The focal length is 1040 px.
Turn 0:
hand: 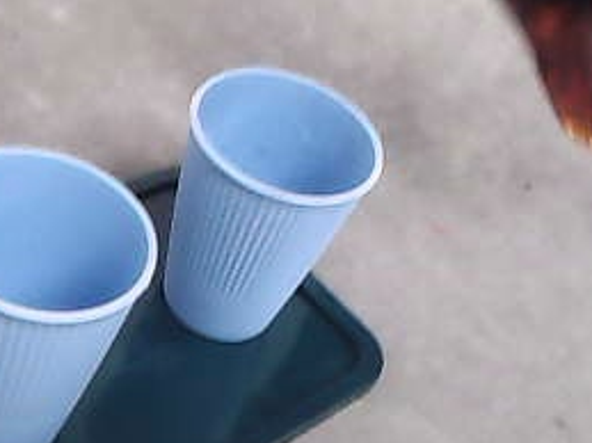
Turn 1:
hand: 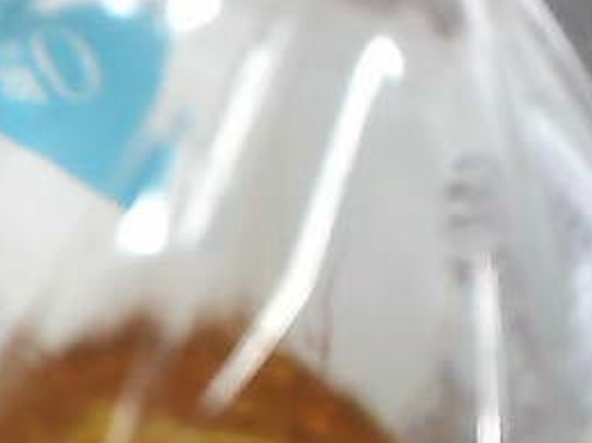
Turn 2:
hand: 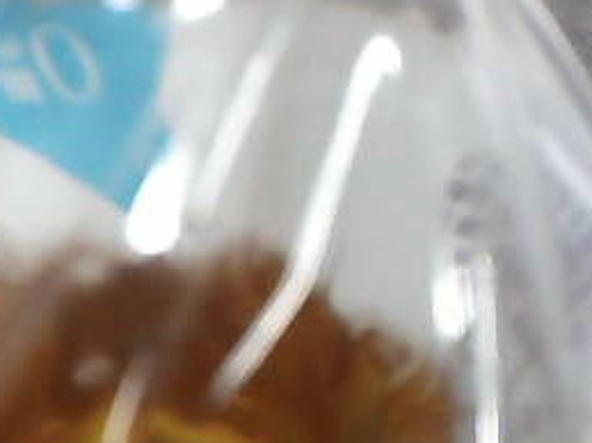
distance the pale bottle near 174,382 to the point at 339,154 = 0.138m
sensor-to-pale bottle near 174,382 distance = 0.270m
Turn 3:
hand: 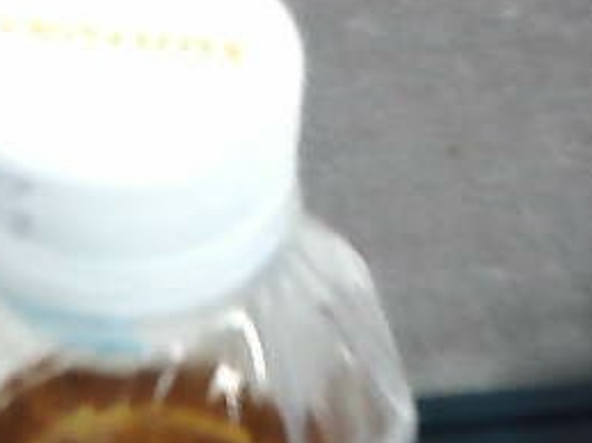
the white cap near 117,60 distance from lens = 0.094m
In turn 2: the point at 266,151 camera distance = 0.378m
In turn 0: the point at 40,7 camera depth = 0.636m
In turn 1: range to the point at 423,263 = 0.348m
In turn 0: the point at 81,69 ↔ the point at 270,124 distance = 0.182m
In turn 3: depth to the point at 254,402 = 0.110m
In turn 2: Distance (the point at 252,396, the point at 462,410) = 0.063m
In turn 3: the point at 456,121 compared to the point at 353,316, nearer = the point at 353,316
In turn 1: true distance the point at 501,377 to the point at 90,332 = 0.123m
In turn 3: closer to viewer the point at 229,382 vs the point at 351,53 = the point at 229,382
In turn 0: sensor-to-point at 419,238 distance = 0.605m
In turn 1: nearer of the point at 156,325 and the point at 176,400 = the point at 176,400
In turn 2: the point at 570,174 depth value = 0.387m
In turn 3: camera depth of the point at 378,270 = 0.359m
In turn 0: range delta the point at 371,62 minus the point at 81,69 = 0.113m
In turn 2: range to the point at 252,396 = 0.272m
